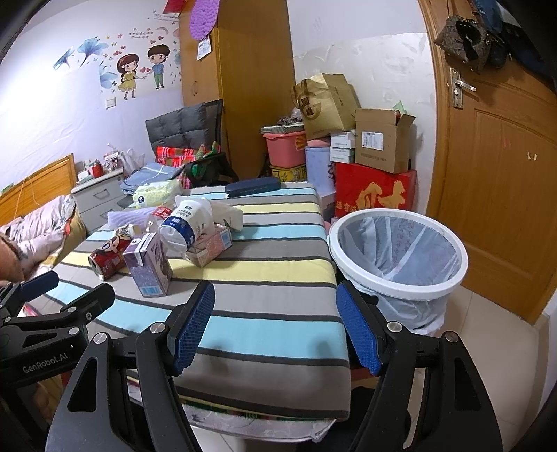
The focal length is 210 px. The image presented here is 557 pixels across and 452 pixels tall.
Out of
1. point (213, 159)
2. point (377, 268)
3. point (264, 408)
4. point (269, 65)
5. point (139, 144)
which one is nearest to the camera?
point (264, 408)

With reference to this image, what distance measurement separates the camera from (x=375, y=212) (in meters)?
0.387

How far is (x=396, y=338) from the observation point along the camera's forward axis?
0.212 feet

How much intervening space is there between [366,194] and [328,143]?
32.8 centimetres

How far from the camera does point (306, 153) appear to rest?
1.094 metres

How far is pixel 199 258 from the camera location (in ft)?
0.924

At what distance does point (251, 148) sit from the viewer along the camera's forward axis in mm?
1201

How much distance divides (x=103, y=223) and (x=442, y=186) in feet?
6.126

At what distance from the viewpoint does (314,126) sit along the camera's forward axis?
964 mm

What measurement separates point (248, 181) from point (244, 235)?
0.237m

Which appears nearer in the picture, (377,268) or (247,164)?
(377,268)

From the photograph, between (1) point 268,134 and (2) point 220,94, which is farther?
(1) point 268,134

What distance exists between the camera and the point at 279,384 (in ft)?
0.458

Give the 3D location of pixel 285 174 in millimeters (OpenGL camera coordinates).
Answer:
(74, 319, -1197)

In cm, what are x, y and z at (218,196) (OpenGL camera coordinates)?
(-14.3, 8.8, -54.7)

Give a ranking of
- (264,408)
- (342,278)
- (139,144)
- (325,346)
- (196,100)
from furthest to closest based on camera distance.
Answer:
(139,144) > (196,100) > (342,278) > (325,346) > (264,408)

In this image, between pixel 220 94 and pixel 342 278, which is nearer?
pixel 342 278

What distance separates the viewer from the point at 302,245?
0.315 metres

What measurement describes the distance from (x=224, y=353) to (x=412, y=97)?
109.8 centimetres

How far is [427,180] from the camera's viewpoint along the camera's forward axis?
786mm

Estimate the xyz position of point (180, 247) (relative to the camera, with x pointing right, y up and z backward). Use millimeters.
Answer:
(-117, -22, -255)

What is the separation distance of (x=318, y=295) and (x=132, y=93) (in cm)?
194.3

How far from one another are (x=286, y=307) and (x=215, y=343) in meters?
0.083
